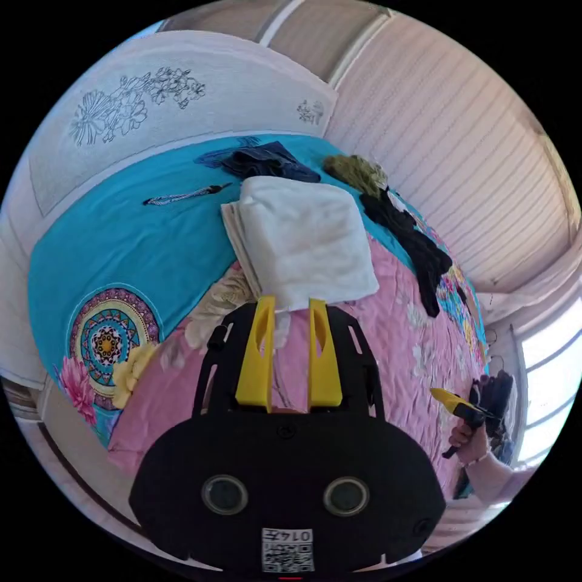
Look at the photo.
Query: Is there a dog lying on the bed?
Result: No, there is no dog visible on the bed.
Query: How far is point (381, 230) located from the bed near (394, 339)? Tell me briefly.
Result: They're about 48.0 centimetres apart.
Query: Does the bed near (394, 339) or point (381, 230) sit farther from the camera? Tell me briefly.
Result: Point (381, 230).
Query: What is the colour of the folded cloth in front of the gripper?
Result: White
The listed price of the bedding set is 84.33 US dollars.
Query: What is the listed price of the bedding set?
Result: The listed price of the bedding set is 84.33 US dollars.
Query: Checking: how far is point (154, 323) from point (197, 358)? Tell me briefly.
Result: roughly 9.2 centimetres
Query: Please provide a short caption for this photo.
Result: A fisheye view shows a gripper above a colourful bed with clothing and a folded cloth on it.
